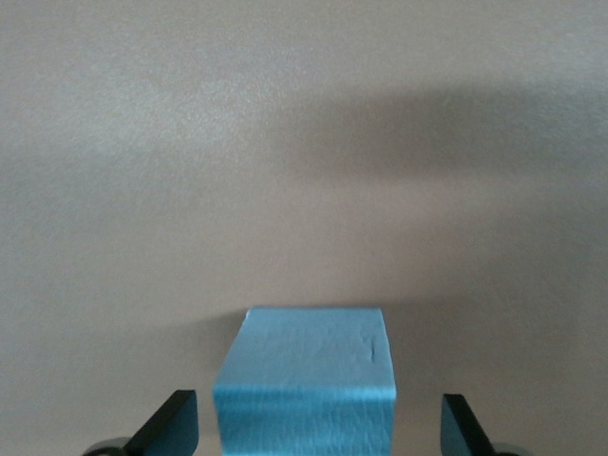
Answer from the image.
Q: What is the distance that the fingertips are from the blue block? (Unit: inches)
A: The gap from the gripper tips to the blue block is around 1.8 inches.
